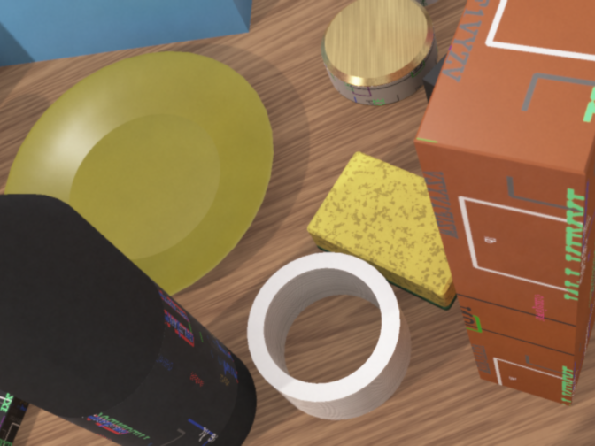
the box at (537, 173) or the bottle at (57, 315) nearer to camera the box
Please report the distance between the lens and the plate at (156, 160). 0.666 m
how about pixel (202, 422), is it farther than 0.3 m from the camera yes
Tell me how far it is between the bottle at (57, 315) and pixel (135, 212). 0.309 m
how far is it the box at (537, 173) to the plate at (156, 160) 0.444 m
